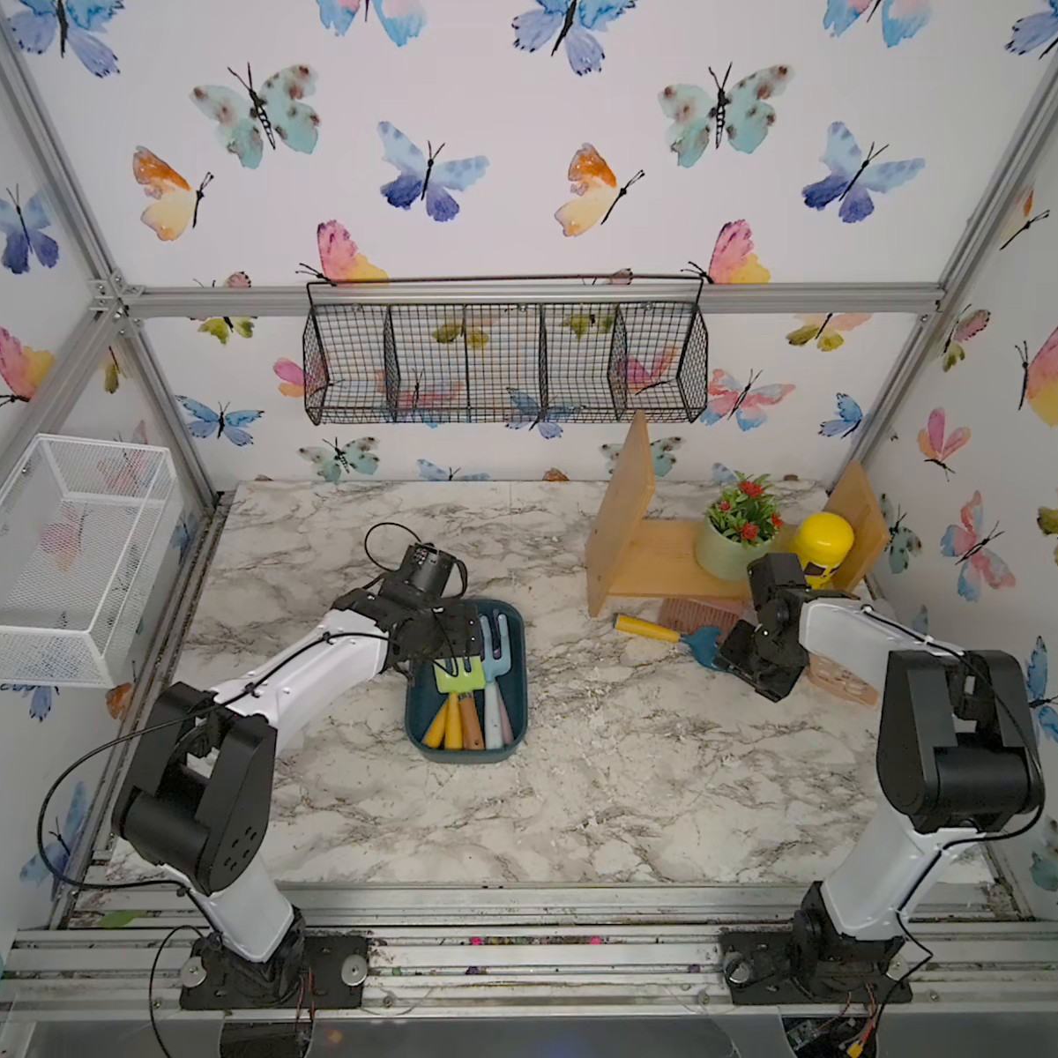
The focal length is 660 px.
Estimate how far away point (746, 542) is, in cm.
92.3
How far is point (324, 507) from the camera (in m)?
1.212
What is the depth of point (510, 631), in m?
1.002
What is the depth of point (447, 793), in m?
0.887
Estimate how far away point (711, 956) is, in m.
0.767
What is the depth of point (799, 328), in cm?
101.7
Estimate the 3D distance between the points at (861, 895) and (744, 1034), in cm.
24.1
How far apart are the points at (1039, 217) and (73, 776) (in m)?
1.161
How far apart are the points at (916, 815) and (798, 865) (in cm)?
38.1
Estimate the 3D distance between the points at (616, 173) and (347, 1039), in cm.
108.5
